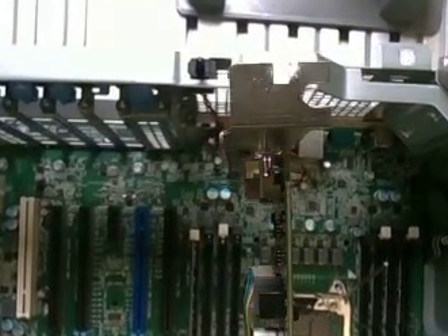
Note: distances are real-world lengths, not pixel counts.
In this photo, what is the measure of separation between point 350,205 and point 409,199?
0.043 metres

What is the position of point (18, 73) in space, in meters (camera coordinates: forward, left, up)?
(0.248, 0.094, 0.042)

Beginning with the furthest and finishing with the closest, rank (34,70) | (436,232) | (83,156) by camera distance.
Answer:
(83,156)
(436,232)
(34,70)

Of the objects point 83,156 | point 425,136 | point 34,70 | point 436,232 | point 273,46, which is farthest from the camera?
point 273,46

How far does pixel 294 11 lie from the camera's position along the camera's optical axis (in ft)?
1.409

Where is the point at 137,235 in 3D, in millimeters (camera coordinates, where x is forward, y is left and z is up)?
(381, 62, -49)

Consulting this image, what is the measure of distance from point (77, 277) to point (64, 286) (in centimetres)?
1.3

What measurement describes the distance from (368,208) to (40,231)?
24.2 centimetres

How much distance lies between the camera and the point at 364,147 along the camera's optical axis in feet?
1.307

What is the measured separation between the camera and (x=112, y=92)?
0.954ft

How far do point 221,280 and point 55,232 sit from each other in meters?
0.126

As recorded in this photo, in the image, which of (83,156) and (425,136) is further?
(83,156)

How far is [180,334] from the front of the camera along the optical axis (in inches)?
14.86

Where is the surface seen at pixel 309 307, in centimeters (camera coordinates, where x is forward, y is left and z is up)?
(38.0, -6.2, -10.1)

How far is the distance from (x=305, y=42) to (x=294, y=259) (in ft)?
0.564

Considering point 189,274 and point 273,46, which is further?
point 273,46

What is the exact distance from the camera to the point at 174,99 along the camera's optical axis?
29.7 centimetres

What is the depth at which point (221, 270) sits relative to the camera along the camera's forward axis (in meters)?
0.381

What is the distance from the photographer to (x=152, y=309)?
1.245 ft

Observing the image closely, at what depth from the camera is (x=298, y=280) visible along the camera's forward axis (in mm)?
384

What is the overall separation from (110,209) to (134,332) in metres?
0.090

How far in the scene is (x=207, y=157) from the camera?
1.303 ft

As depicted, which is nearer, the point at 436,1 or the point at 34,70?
the point at 34,70
